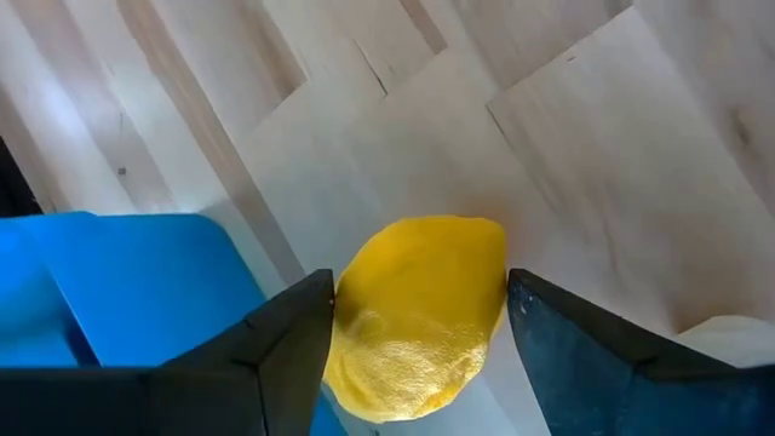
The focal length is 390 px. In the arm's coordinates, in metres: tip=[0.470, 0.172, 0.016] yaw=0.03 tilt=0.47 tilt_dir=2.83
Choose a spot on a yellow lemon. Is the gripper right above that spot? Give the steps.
Yellow lemon: pixel (418, 308)
Going straight down, the gripper lands at: (426, 289)
Error right in the picture ≈ 0.003 m
Error up in the picture ≈ 0.001 m
Picture right, in the arm's axes = (cos(yaw), sin(yaw)) = (cos(0.03), sin(0.03)) = (1.000, 0.030)
Picture up, in the arm's axes = (-sin(yaw), cos(yaw)) = (-0.030, 1.000)
Move = error right × picture right + error up × picture up = 0.003 × (1.000, 0.030) + 0.001 × (-0.030, 1.000) = (0.003, 0.001) m
New position = tip + move = (0.470, 0.172) + (0.003, 0.001) = (0.473, 0.173) m
Length of the move = √(0.003² + 0.001²) = 0.003 m
Lined up (within 0.02 m)? 0.003 < 0.02, so yes
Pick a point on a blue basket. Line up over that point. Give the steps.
Blue basket: pixel (122, 285)
Going straight down, the gripper lands at: (426, 289)
Error right in the picture ≈ -0.084 m
Error up in the picture ≈ -0.001 m
Picture right, in the arm's axes = (cos(yaw), sin(yaw)) = (cos(0.03), sin(0.03)) = (1.000, 0.030)
Picture up, in the arm's axes = (-sin(yaw), cos(yaw)) = (-0.030, 1.000)
Move = error right × picture right + error up × picture up = -0.084 × (1.000, 0.030) + (-0.001) × (-0.030, 1.000) = (-0.084, -0.004) m
New position = tip + move = (0.470, 0.172) + (-0.084, -0.004) = (0.386, 0.168) m
Length of the move = √((-0.084)² + (-0.004)²) = 0.084 m
Lined up already (within 0.02 m)? 0.084 ≥ 0.02, so no
